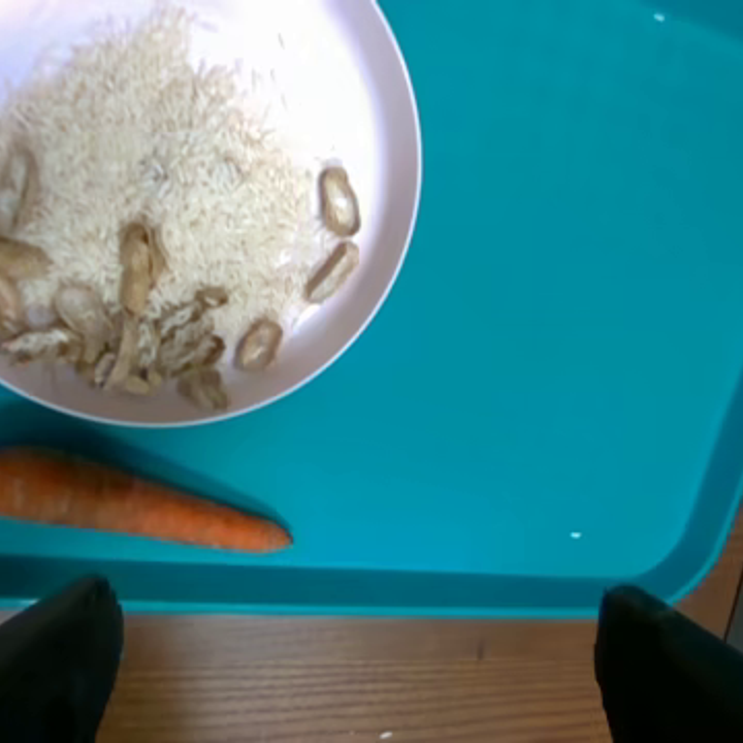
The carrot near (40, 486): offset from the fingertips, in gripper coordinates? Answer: 4.5 inches left; 2.7 inches down; 5.0 inches forward
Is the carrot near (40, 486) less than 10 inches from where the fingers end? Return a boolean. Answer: True
